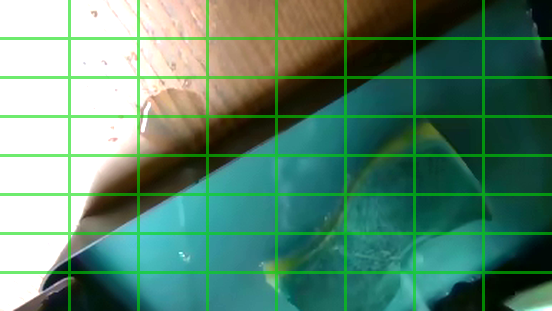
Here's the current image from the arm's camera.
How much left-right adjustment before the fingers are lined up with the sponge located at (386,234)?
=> right: 6.1 cm
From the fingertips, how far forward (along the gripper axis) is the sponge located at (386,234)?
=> 11.8 cm
